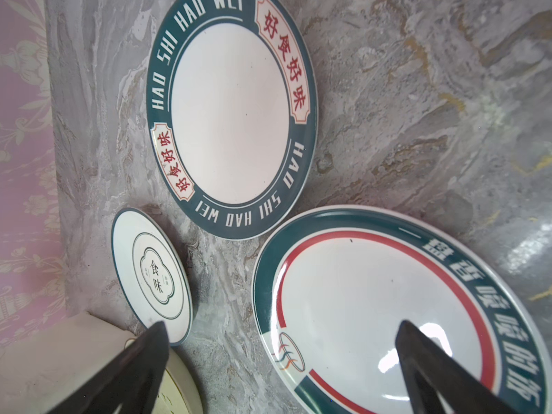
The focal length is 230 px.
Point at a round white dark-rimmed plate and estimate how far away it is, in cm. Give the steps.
Pixel: (355, 268)
Endpoints: (254, 309), (524, 309)
Size in the image = 524 - 254 = 270 px
True size ~ 17.3 cm
Depth = focal length * true size / size in the image = 230 * 17.3 / 270 = 14.7 cm
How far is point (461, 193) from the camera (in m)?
0.124
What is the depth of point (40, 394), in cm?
31.1
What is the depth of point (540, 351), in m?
0.106
